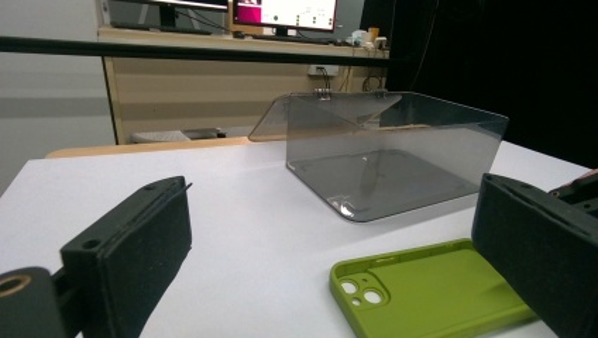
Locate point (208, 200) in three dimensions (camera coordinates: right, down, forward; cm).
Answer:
(-9.7, 3.4, 32.5)

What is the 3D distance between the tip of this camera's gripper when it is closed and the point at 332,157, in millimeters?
208

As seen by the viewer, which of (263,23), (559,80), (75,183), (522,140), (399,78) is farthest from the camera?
(263,23)

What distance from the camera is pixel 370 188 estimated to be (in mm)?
293

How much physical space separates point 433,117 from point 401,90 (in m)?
1.183

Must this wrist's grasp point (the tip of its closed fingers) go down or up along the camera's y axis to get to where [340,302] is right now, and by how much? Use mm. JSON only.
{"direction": "down", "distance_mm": 85}

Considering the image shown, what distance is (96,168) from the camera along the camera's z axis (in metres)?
0.370

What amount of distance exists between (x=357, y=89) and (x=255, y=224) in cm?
164.0

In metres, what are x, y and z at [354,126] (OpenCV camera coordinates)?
(0.050, -0.039, 0.278)

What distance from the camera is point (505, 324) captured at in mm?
205

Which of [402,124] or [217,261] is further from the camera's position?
[402,124]

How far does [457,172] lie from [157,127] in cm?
137.9

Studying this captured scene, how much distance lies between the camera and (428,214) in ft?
1.106

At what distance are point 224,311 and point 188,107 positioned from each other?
1.388 m

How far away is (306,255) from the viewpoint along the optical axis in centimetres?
25.8

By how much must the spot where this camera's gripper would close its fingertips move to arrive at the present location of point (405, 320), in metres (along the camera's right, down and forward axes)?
(0.061, 0.094, 0.090)

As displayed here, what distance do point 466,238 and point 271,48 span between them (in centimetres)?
137.4

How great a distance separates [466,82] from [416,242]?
1491 millimetres

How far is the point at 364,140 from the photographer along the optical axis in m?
0.273

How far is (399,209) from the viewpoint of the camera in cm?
32.8

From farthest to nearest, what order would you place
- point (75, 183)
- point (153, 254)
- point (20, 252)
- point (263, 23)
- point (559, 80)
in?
point (263, 23) > point (559, 80) > point (75, 183) > point (20, 252) > point (153, 254)

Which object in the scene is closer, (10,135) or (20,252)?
(20,252)

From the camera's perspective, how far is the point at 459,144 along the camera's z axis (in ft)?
1.089

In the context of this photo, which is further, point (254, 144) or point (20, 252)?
point (254, 144)

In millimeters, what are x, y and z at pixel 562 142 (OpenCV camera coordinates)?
(1002, -99, 1160)

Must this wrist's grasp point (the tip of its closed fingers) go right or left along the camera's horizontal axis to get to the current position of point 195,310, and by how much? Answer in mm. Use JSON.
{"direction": "left", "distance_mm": 77}

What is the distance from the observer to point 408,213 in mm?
335
